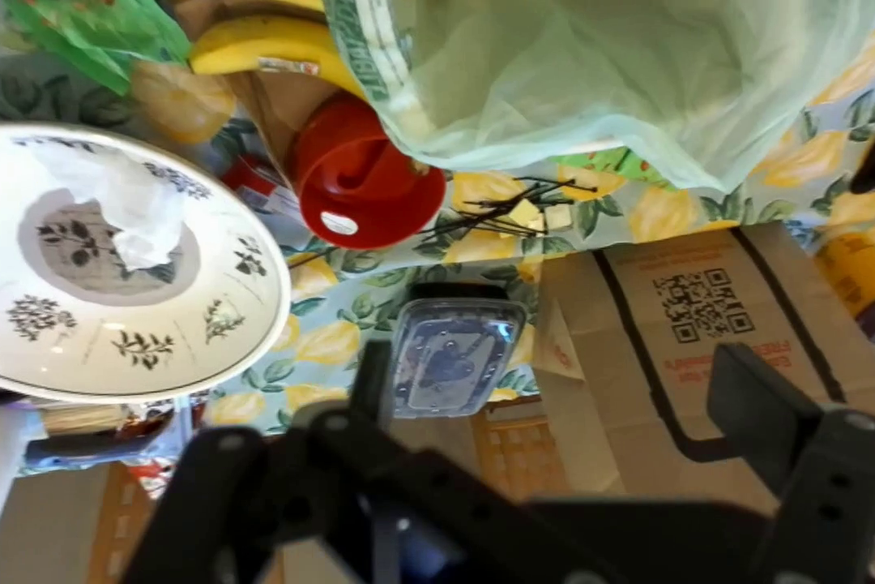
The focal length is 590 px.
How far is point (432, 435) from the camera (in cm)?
166.7
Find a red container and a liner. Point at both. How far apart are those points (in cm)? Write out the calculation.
Red container: pixel (369, 179), depth ≈ 54.0 cm
Liner: pixel (612, 81), depth ≈ 27.8 cm
Offset in the image plane ≈ 14.6 cm
Depth offset = 54.0 − 27.8 = 26.2 cm
Distance = √(offset in the image plane² + depth offset²) = √(14.6² + 26.2²) = 30.0 cm
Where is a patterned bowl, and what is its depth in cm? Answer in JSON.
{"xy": [240, 268], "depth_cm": 57.7}
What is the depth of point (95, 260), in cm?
56.1
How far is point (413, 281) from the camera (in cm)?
65.7
